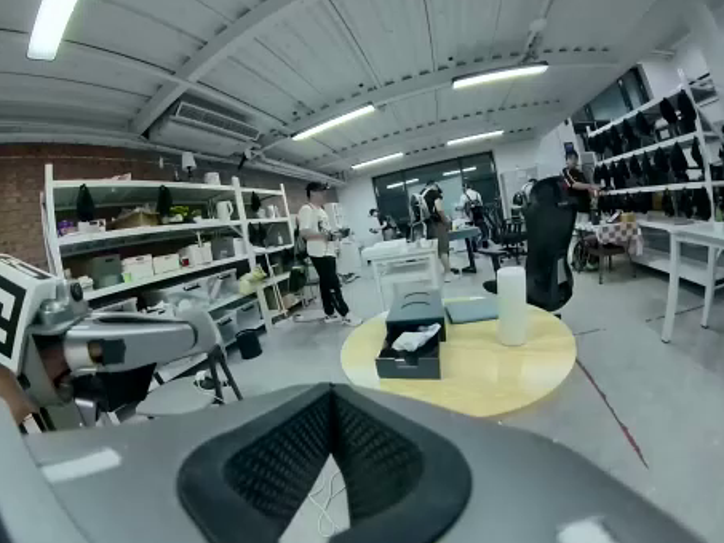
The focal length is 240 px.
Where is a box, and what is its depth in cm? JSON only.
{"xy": [419, 309], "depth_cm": 65.8}
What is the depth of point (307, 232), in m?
2.64
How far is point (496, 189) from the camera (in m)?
4.62
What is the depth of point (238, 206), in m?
2.85
